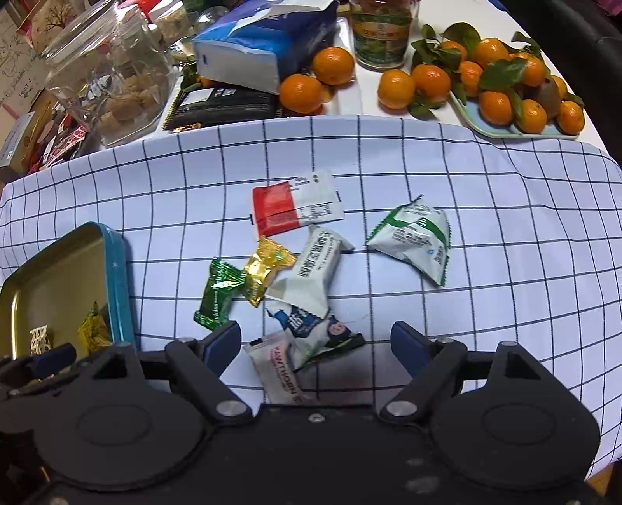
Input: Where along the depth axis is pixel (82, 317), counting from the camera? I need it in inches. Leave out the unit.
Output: 9.2
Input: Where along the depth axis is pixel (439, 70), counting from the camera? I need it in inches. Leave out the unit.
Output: 9.1
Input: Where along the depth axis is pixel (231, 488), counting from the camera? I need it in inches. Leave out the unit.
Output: 1.4
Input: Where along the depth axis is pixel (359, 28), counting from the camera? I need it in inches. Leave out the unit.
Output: 9.5
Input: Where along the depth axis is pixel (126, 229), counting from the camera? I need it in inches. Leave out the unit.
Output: 10.2
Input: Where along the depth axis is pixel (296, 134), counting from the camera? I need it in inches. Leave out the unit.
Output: 9.3
